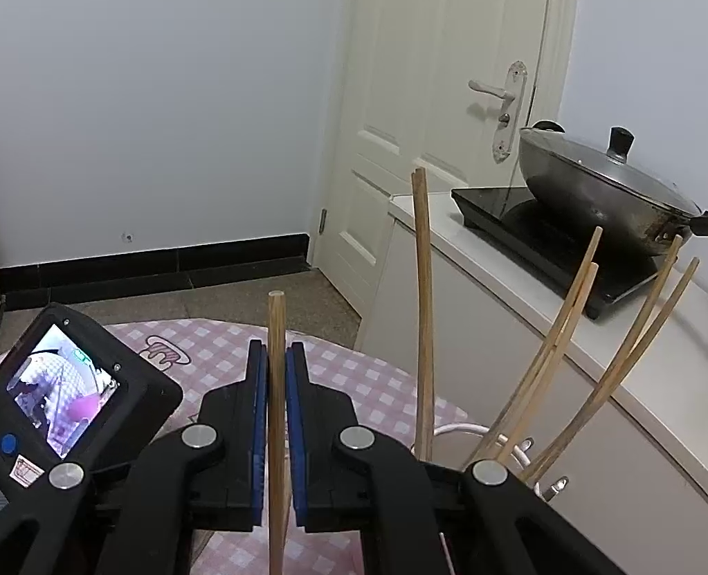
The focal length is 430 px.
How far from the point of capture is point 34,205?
1208 mm

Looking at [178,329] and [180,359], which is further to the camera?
[178,329]

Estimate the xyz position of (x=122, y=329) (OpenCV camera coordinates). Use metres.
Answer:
(-0.229, 0.046, 0.384)

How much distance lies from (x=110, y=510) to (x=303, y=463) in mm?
38

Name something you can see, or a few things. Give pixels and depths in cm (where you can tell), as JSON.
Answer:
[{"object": "white counter", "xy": [680, 374]}, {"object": "lidded wok", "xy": [600, 192], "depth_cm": 45.1}, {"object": "upright chopstick", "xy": [276, 545]}]

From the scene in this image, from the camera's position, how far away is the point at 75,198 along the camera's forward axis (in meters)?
1.284

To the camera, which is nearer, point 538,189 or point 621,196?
point 621,196

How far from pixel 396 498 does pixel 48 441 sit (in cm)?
14.7

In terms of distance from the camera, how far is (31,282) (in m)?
1.331

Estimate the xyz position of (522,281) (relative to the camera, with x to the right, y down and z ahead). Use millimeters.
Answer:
(205, -4, 490)

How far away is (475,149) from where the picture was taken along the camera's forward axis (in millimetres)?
1060

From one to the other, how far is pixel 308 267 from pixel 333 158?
1.676ft

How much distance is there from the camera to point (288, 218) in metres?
1.802

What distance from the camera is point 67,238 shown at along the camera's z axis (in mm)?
1348

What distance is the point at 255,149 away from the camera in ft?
5.085

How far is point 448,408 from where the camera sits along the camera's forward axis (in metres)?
0.391

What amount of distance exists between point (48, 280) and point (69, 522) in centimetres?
174.2
